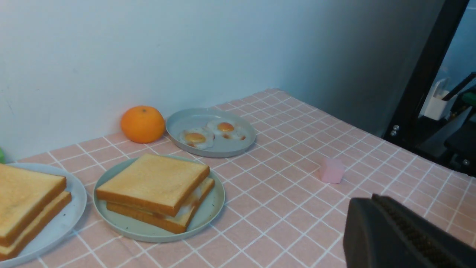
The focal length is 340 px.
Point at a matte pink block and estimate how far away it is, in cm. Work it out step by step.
Position in the image: (333, 168)
Edge pixels: (319, 169), (344, 172)
Apparent span = √((344 - 319)² + (172 - 169)²) = 25 px
Physical span ≈ 4.8 cm
Depth = focal length × physical span / apparent span = 340 × 4.8 / 25 = 65.3 cm
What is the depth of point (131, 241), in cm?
44.1
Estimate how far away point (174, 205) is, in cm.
44.5
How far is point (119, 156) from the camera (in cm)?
60.4
